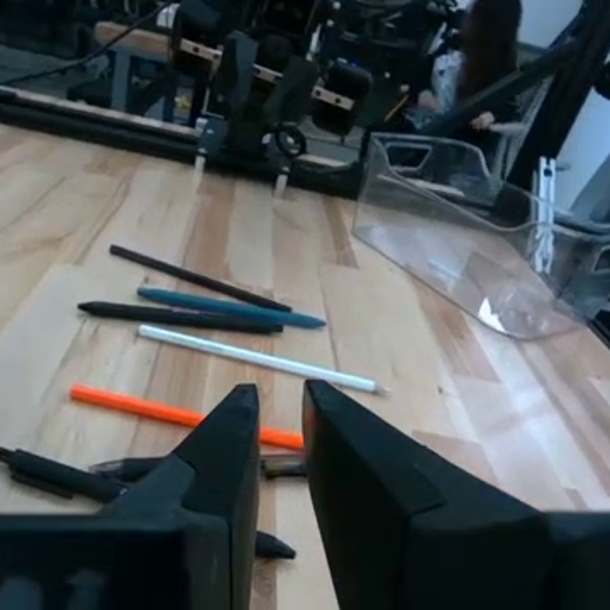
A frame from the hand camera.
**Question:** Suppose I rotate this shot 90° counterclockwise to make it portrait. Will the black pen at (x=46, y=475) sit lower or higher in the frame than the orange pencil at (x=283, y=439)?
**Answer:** lower

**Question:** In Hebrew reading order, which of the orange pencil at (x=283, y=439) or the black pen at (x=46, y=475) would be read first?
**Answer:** the orange pencil

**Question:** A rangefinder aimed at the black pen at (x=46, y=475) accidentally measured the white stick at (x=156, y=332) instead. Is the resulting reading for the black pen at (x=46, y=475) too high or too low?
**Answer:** too high

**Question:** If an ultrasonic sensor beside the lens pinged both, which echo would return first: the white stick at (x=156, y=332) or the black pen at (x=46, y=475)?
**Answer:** the black pen

